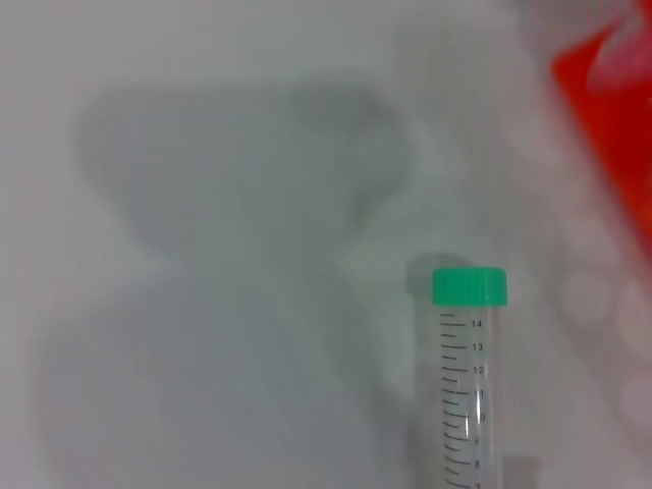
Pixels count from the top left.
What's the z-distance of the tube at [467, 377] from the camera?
18.3 centimeters
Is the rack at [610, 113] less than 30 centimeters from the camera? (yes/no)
yes
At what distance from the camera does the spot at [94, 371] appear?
18.9 centimeters
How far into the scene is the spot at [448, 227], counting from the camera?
20.3 centimeters
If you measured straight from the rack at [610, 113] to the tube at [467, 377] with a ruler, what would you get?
9.5 centimeters
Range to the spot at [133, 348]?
19.0 centimeters
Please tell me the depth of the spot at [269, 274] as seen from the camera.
19.6 centimeters
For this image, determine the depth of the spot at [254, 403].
19.2 centimeters
